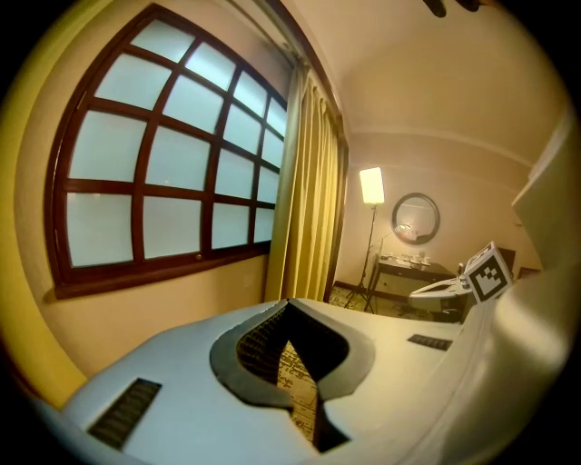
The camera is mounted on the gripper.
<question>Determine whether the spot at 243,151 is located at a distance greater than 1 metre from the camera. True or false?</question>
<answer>false</answer>
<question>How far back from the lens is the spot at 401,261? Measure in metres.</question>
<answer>1.60</answer>
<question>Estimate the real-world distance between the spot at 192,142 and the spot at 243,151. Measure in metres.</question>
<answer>0.27</answer>
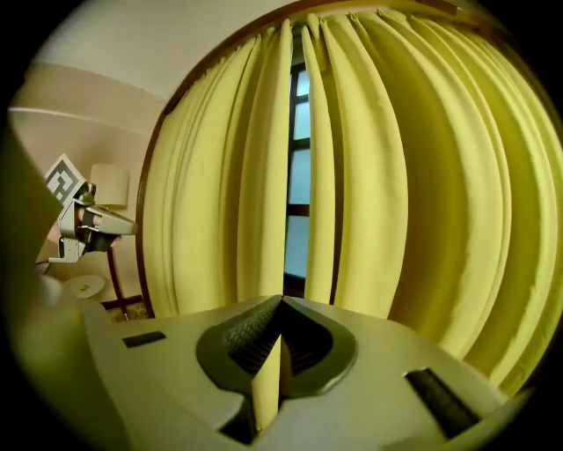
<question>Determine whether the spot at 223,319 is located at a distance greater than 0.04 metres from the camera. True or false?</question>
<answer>true</answer>
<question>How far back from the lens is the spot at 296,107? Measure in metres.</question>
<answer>0.46</answer>
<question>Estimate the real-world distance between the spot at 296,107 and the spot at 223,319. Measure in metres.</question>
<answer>0.69</answer>
